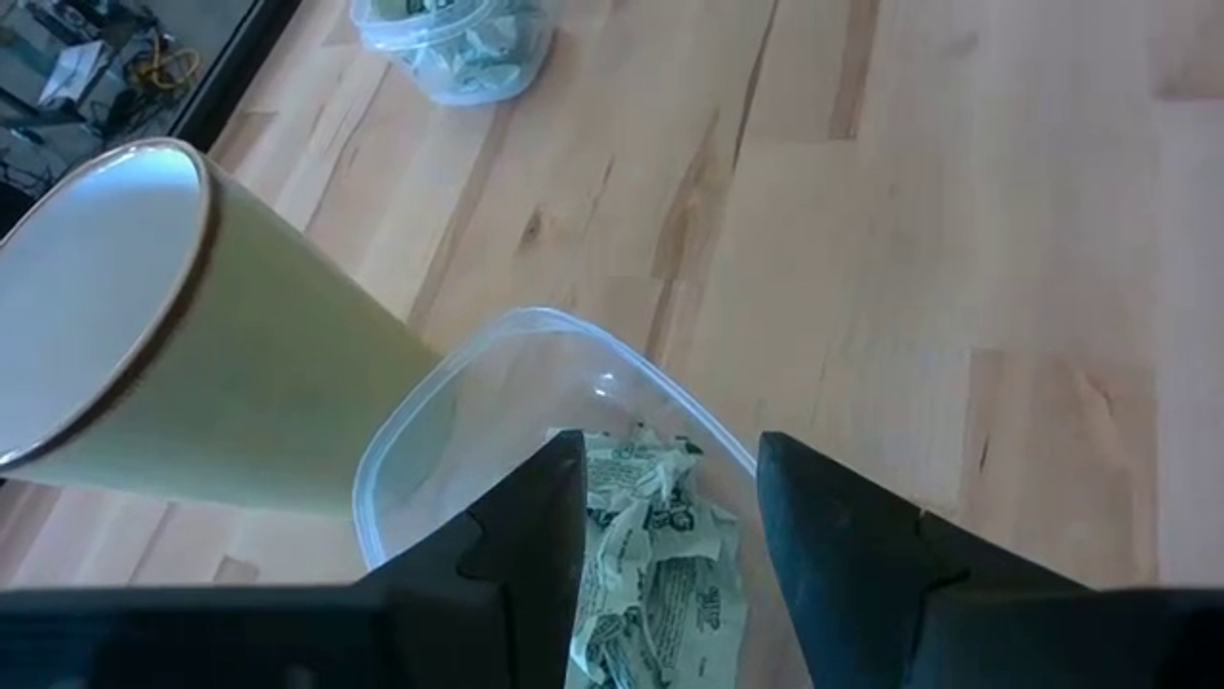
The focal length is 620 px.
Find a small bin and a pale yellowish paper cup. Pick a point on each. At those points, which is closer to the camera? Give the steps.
Small bin: at (469, 44), depth ≈ 28.0 cm
Pale yellowish paper cup: at (211, 366), depth ≈ 14.8 cm
Compare the depths: 14.8 < 28.0
Answer: pale yellowish paper cup
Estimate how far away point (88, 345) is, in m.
0.15
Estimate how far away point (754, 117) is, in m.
0.25
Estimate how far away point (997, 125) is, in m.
0.21
